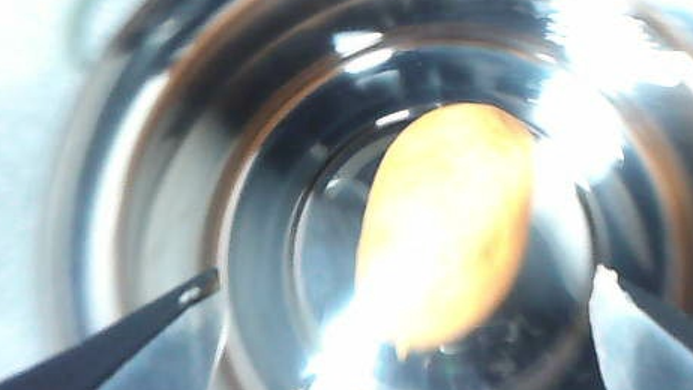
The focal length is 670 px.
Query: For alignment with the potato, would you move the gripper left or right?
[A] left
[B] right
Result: [B]
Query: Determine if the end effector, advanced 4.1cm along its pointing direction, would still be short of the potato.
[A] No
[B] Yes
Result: [B]
